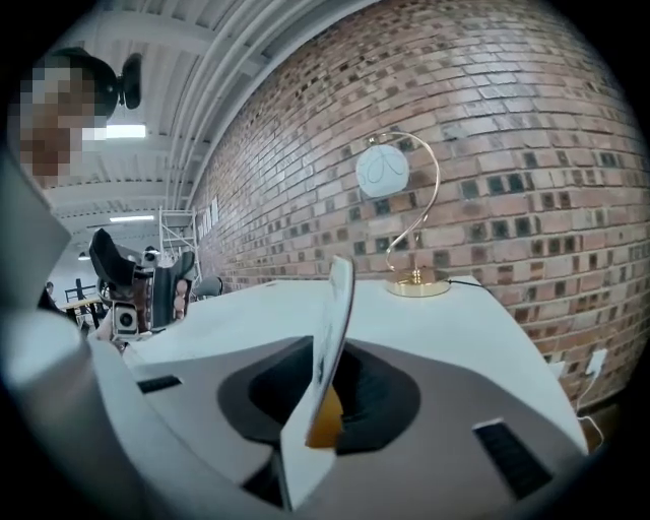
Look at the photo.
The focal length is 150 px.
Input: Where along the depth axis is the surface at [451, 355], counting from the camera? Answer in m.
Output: 0.121 meters
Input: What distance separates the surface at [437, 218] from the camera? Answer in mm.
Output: 369 millimeters
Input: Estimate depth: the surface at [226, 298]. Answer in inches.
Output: 20.0 inches
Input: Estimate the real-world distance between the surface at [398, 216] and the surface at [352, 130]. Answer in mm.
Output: 375 millimeters
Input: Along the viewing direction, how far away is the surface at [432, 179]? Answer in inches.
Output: 14.1 inches
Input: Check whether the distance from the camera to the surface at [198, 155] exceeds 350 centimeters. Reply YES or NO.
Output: NO
